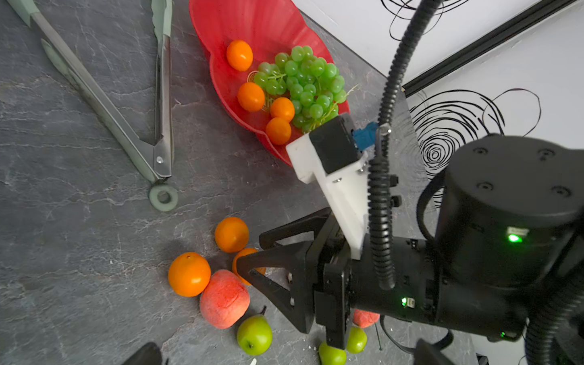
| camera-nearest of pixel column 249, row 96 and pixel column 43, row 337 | Pixel column 43, row 337. |
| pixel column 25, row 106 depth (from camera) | 197 mm. |
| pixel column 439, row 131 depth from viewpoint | 813 mm. |
